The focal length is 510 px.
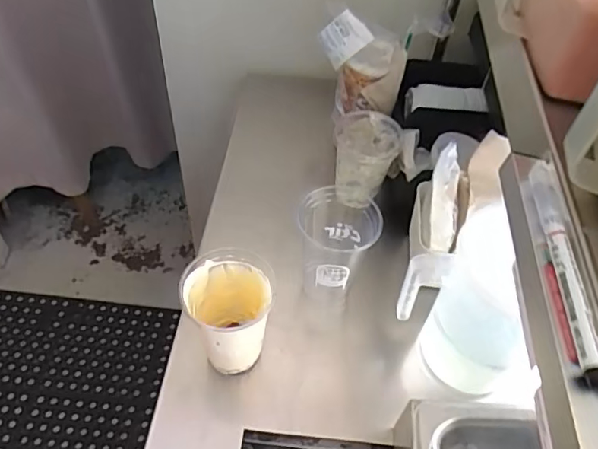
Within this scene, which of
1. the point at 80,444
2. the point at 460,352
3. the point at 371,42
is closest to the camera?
the point at 460,352

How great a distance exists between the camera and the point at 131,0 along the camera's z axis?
3.554 feet

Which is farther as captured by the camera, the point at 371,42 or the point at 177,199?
the point at 177,199

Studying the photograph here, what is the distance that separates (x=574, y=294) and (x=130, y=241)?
1.59 m

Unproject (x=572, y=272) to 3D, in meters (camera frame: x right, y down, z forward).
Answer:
(0.146, 0.025, 0.266)

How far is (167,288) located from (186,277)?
3.706ft

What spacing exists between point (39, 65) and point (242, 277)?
1150 mm

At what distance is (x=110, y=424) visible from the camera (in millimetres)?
1360

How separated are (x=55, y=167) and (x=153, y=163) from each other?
29.5 cm

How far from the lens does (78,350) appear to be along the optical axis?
1.46 metres

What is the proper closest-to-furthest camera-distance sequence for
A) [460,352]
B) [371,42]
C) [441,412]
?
[441,412], [460,352], [371,42]

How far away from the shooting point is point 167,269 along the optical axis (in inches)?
64.18

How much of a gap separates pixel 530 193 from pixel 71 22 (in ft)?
4.26

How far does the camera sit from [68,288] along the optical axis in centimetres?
155.9

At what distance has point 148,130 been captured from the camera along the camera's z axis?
1517 mm

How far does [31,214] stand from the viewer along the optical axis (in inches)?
65.87

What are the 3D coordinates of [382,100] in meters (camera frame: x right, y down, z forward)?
(0.125, -0.184, 0.756)

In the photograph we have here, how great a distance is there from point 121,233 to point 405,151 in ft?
4.07

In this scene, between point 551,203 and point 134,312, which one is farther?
point 134,312

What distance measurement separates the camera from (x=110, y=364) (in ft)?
4.73

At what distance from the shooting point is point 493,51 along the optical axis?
728 mm

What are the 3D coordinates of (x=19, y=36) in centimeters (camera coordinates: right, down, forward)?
(-71.4, -47.9, 132.0)

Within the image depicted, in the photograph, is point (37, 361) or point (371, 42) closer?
point (371, 42)
